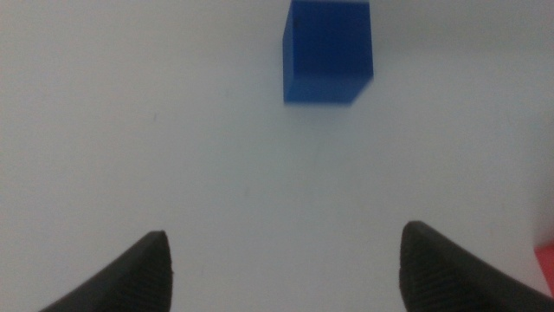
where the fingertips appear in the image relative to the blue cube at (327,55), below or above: Below.
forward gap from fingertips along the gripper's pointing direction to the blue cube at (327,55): 147 millimeters.
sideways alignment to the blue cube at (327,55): Right: 27 millimeters.
